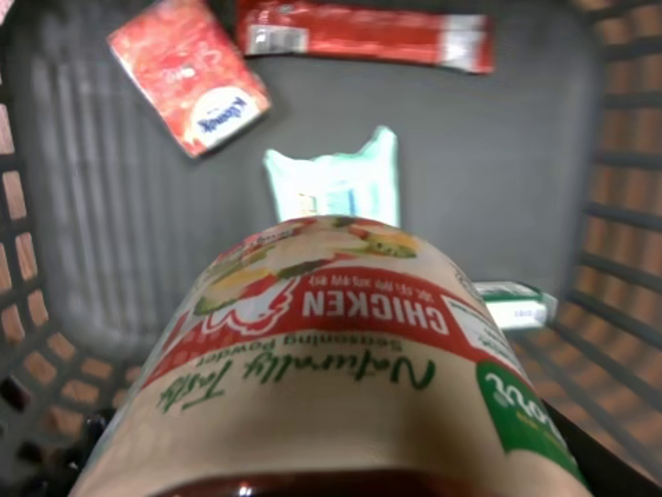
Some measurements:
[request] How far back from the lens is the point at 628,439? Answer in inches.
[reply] Roughly 9.0 in from the viewpoint.
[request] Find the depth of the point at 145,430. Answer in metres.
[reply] 0.062 m from the camera.
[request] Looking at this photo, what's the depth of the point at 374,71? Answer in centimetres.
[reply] It's about 27.5 cm away.
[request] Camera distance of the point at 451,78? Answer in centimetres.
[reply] 28.1 cm from the camera.
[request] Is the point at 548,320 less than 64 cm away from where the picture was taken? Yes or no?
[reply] Yes.
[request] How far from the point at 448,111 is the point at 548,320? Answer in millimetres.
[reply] It's about 165 mm.
